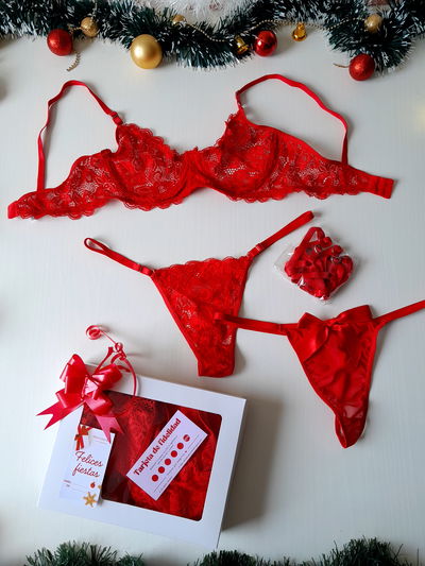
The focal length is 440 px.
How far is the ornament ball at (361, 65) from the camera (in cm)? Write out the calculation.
Edge pixels: (361, 53), (361, 81)
Real size ≈ 4.4 cm
Size in pixels = 81 − 53 = 28 px
Distance = focal length × real size / size in pixels = 440 × 4.4 / 28 = 69.1 cm
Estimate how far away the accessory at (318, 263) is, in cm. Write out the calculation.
Edge pixels: (296, 246), (346, 283)
Real size ≈ 8.9 cm
Size in pixels = √((346 − 296)² + (283 − 246)²) = 62 px
Distance = focal length × real size / size in pixels = 440 × 8.9 / 62 = 63.2 cm
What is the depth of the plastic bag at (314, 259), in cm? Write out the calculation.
Edge pixels: (295, 247), (345, 283)
Real size ≈ 9.0 cm
Size in pixels = √((345 − 295)² + (283 − 247)²) = 62 px
Distance = focal length × real size / size in pixels = 440 × 9.0 / 62 = 63.9 cm
